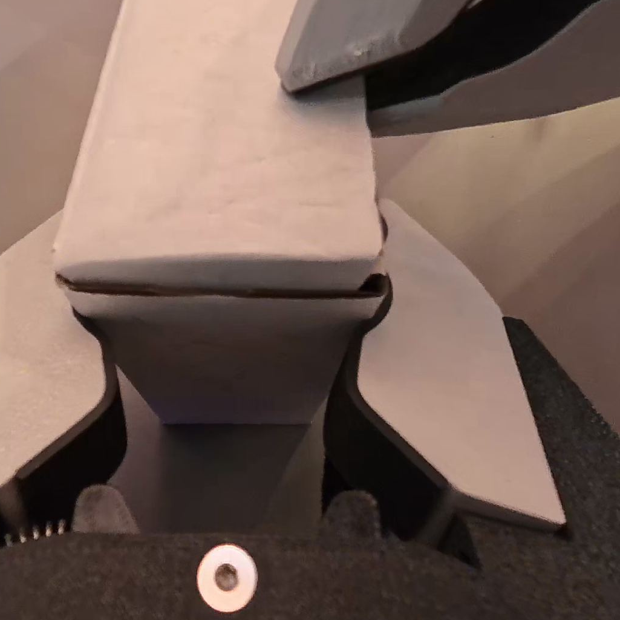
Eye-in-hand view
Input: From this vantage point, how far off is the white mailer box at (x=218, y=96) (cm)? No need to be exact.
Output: 8 centimetres
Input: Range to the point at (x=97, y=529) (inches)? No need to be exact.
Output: 2 inches
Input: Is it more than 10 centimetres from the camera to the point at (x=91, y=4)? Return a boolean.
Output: True
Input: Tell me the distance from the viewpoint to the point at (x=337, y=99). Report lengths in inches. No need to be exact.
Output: 3 inches
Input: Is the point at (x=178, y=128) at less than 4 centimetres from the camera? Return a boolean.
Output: False
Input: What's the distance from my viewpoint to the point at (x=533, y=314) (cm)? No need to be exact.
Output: 20 centimetres
